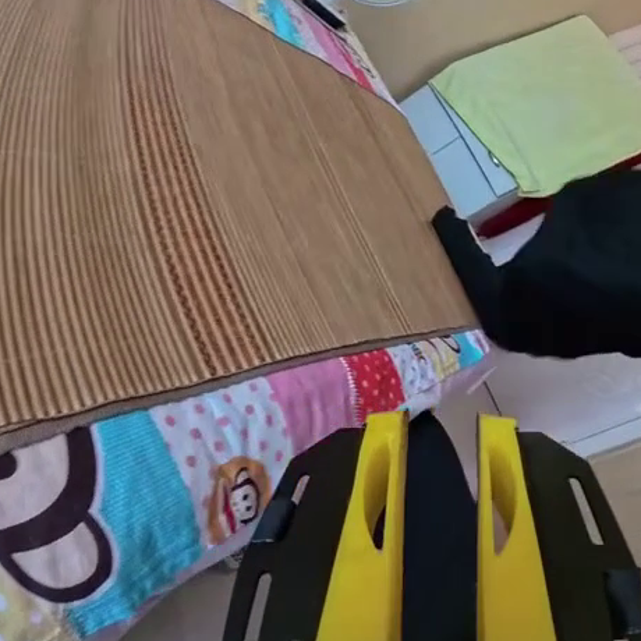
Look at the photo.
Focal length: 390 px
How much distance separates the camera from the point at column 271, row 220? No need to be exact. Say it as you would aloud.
five hundred thirty-six millimetres
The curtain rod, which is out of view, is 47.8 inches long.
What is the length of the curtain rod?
47.8 inches
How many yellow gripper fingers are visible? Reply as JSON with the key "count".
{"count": 2}
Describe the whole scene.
A brown striped mat lies over a colourful patchwork-print fabric with cartoon monkey faces on what looks like a bed. To the right, a pale green cloth covers the top of a white piece of furniture, and a black item is near the mat's edge. A black and yellow gripper reaches in from the bottom.
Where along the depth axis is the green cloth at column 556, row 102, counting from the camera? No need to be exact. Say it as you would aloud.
one thousand seven hundred seventy-two millimetres
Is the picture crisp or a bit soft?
A bit soft
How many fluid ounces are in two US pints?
32 fluid ounces
